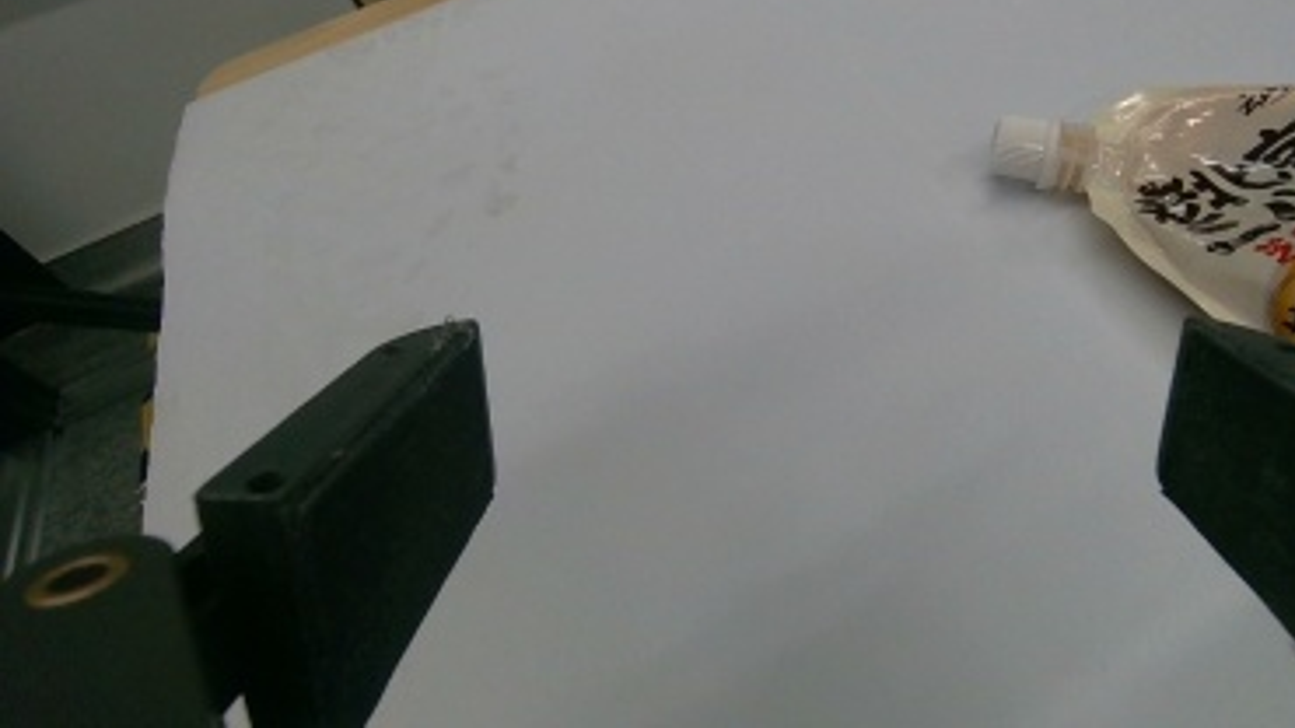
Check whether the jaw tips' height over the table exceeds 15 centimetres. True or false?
false
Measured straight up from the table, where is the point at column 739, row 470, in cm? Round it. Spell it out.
zero centimetres
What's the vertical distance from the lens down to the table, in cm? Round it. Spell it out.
sixteen centimetres
